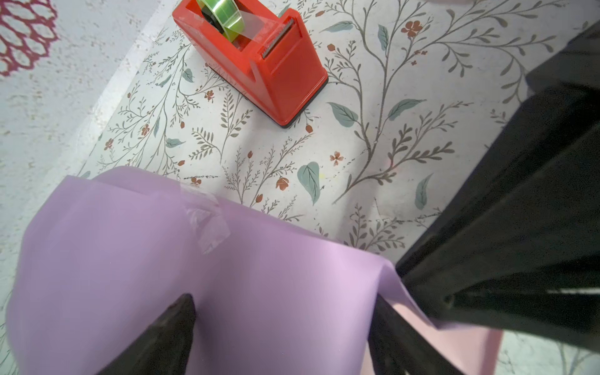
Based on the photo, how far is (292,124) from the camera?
191 mm

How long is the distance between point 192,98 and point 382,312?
275 mm

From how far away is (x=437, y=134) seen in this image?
143 millimetres

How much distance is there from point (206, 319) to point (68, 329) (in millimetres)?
74

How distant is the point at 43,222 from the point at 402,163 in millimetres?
230

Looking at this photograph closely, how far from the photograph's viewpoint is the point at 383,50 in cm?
17.8

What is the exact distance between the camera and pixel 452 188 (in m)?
0.13

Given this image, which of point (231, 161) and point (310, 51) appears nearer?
point (310, 51)

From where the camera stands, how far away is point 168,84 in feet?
0.94

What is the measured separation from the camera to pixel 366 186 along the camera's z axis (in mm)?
151

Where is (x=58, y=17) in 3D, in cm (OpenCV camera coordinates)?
(-30.9, -21.6, 28.6)

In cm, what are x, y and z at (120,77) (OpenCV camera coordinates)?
(-27.1, -16.6, 34.5)

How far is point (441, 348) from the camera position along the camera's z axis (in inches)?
4.36

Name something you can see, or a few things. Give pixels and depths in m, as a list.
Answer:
- lilac paper (130, 260): 0.105 m

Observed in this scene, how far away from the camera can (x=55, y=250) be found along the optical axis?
11.6cm

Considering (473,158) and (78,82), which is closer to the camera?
(473,158)

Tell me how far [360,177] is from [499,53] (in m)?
0.12

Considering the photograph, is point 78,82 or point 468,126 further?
point 78,82
